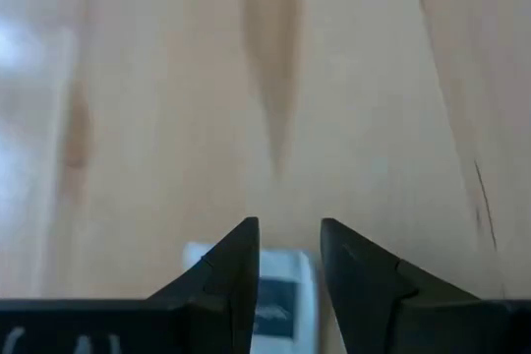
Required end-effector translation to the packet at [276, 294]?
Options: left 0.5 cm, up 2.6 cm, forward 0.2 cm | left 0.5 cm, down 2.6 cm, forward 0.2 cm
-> left 0.5 cm, down 2.6 cm, forward 0.2 cm
